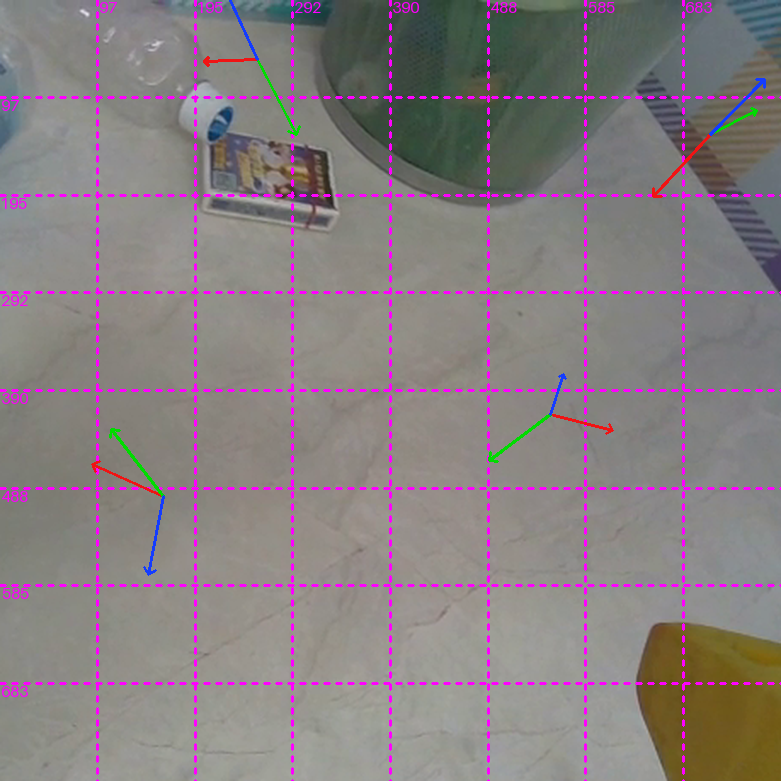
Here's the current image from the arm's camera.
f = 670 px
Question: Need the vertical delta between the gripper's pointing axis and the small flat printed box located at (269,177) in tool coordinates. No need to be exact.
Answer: up by 19 millimetres

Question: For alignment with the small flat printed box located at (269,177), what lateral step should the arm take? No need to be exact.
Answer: left by 18 millimetres

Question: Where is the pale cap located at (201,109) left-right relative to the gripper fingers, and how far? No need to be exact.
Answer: left by 58 millimetres

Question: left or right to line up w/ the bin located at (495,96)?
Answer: right

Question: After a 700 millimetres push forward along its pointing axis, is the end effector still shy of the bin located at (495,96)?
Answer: no

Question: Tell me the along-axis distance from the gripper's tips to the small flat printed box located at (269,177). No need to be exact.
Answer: approximately 381 millimetres

